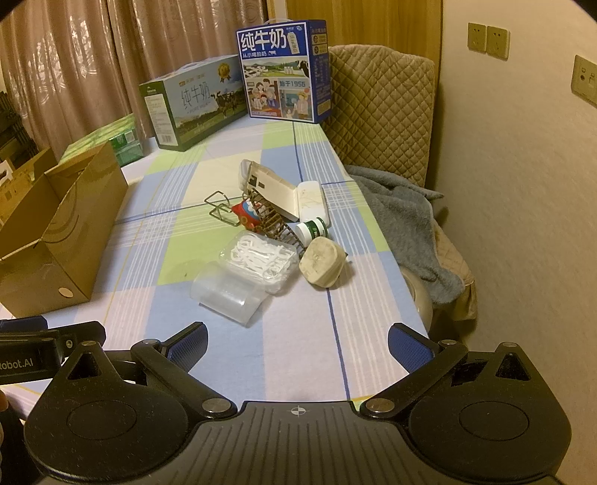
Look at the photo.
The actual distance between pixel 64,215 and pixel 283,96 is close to 0.586 m.
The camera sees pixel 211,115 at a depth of 0.666 m.
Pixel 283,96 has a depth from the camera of 0.648 m.
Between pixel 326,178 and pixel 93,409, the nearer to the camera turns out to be pixel 93,409.
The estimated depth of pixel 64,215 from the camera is 0.294 m.
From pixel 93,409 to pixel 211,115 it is 0.776 m.
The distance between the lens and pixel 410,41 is 0.632 m.
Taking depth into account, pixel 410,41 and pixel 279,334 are 0.918 m apart.
